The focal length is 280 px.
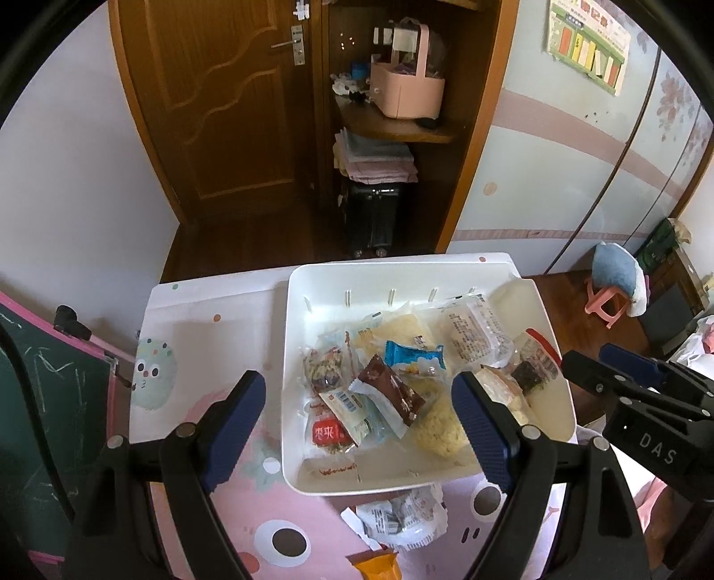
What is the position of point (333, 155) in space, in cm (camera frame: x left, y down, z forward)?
(10.5, -71.4, 119.5)

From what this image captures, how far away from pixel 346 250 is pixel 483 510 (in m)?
1.22

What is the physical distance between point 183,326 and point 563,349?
152.4 cm

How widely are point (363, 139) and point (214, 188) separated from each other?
2.732 feet

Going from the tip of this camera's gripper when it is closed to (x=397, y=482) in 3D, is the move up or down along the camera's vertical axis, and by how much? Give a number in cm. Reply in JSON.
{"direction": "down", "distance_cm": 13.7}

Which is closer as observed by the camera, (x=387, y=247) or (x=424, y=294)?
(x=424, y=294)

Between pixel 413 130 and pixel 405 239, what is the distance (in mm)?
593

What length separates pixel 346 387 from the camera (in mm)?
285

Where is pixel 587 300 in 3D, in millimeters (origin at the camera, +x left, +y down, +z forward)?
(-1446, -16, 1249)

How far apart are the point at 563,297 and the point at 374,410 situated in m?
1.54

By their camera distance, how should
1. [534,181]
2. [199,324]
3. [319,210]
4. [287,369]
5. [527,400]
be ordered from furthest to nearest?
[319,210] → [534,181] → [199,324] → [527,400] → [287,369]

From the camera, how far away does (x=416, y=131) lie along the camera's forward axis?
0.64m

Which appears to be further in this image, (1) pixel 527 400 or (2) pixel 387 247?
(2) pixel 387 247

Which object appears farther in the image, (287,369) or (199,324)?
(199,324)

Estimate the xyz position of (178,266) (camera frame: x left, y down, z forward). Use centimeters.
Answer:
(94.0, -19.1, 123.3)

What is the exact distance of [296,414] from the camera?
27.1 cm

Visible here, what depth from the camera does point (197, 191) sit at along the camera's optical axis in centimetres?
121.9

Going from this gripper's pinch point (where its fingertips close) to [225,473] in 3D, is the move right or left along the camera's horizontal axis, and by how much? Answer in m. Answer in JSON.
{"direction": "left", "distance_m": 0.043}

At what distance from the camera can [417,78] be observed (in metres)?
0.55

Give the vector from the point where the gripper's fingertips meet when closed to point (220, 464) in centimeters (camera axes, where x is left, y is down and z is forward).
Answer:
(4.3, 1.7, -6.1)

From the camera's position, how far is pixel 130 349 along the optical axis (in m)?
0.84

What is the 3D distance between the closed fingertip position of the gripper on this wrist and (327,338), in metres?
0.22

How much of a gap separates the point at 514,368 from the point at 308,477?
0.29m

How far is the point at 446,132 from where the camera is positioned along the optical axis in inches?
25.34

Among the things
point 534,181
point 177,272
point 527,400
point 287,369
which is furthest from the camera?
point 177,272

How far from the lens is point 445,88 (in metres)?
0.59

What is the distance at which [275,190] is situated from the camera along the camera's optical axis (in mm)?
1341
